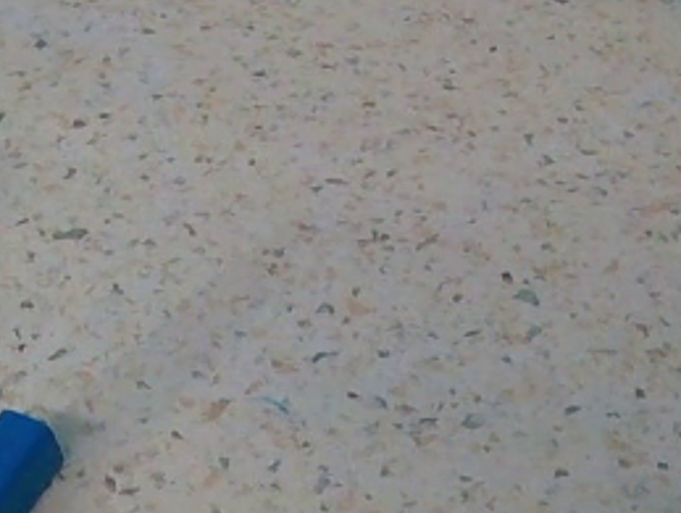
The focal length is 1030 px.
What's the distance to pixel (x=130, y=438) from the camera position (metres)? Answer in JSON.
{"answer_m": 0.194}
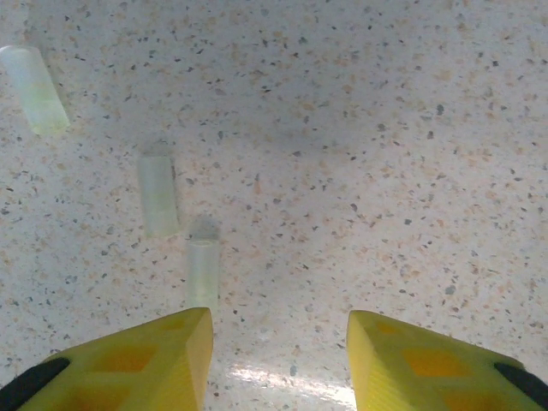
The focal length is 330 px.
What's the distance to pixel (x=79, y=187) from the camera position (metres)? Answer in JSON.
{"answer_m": 0.160}
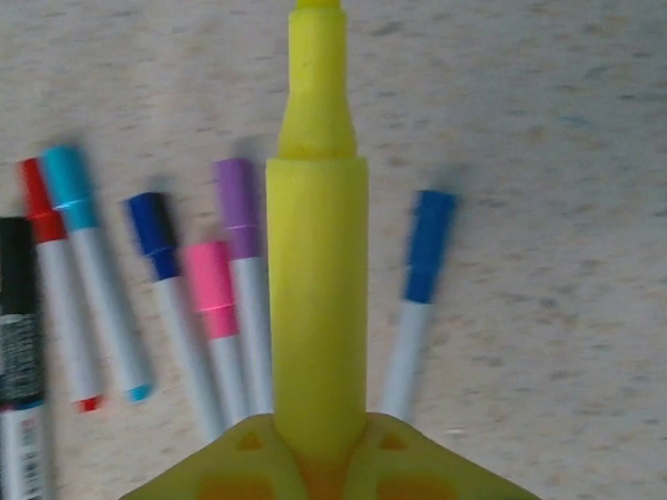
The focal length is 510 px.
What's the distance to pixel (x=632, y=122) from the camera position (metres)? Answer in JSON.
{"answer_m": 0.149}
